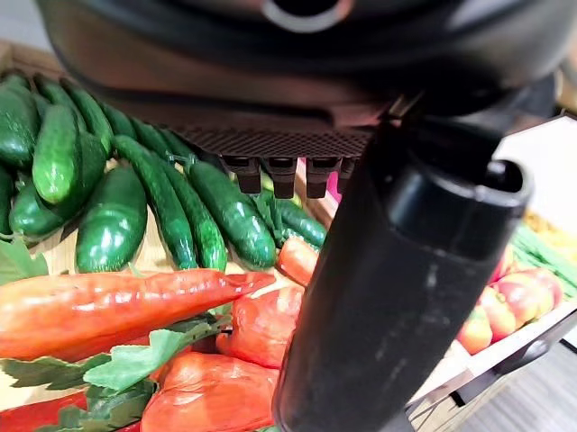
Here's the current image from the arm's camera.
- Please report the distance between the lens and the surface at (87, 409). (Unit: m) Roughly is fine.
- 0.13 metres from the camera.
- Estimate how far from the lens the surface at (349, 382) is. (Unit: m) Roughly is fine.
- The camera is 0.07 metres from the surface at (349, 382).
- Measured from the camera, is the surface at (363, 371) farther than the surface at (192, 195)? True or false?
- False
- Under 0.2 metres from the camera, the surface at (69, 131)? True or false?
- False
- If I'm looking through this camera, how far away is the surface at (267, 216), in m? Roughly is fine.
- The depth is 0.33 metres.
